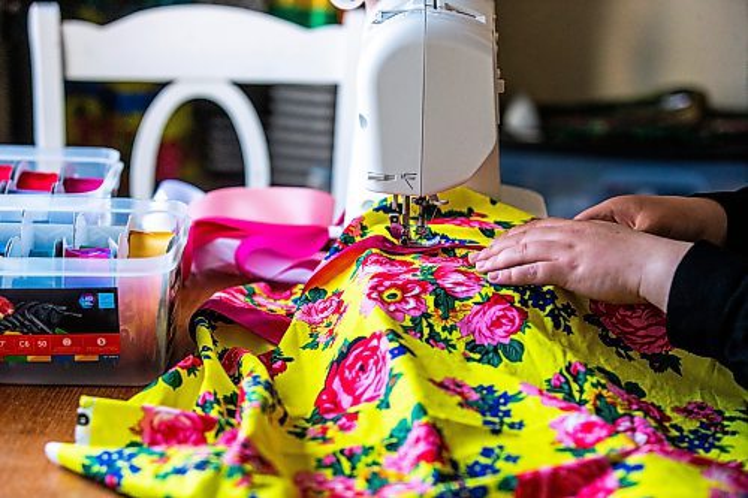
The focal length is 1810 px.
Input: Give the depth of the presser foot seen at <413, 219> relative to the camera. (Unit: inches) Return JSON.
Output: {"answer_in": 58.4}
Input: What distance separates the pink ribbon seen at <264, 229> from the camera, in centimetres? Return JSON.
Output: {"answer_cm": 162.9}
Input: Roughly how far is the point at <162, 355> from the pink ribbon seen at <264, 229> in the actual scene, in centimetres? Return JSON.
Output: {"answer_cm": 26.9}
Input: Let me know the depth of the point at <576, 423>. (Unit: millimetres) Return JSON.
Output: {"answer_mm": 1239}
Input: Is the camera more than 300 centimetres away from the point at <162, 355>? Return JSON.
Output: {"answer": false}
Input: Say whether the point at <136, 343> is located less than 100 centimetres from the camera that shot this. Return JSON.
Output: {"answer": false}
